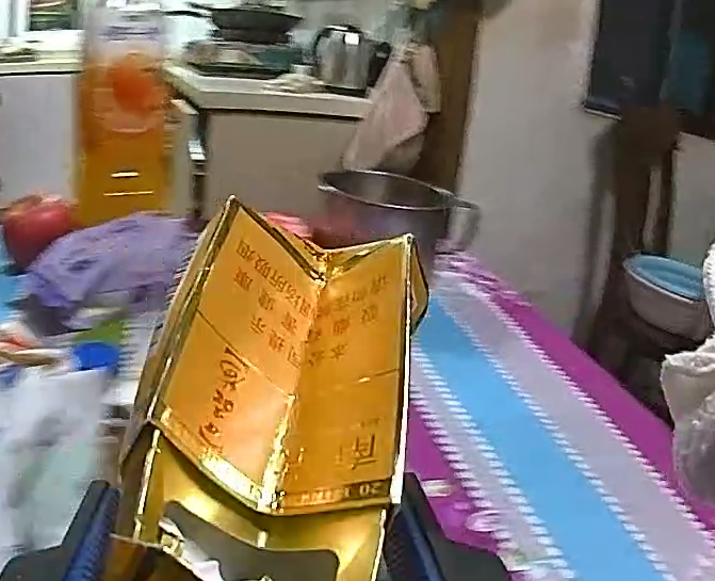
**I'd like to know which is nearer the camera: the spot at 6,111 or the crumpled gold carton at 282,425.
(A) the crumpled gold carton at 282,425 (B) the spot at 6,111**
A

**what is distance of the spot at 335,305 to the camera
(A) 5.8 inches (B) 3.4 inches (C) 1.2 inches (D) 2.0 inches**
A

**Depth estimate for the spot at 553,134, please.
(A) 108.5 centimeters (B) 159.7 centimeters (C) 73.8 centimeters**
B

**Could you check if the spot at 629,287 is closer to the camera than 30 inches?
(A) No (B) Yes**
A

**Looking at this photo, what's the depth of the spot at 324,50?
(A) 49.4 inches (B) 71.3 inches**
B

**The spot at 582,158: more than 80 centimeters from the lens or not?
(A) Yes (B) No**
A

